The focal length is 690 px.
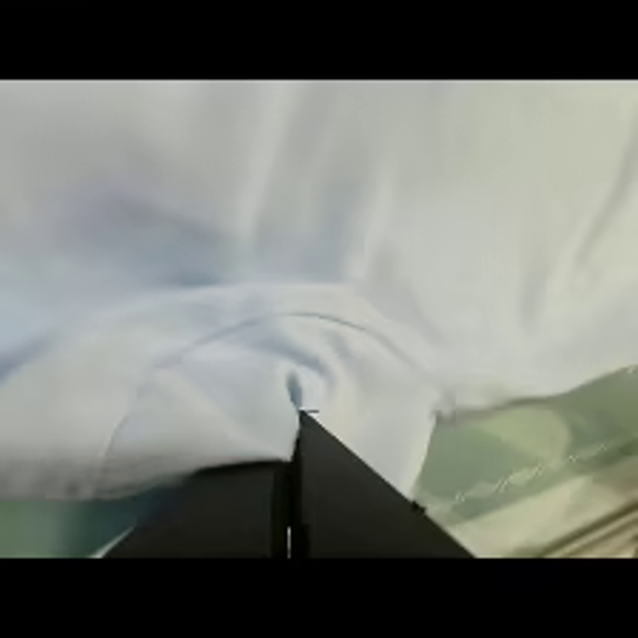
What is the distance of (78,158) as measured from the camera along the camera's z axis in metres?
0.171

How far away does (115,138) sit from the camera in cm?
17.4

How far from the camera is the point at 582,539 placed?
473mm

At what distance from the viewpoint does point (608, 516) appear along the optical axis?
0.486 m
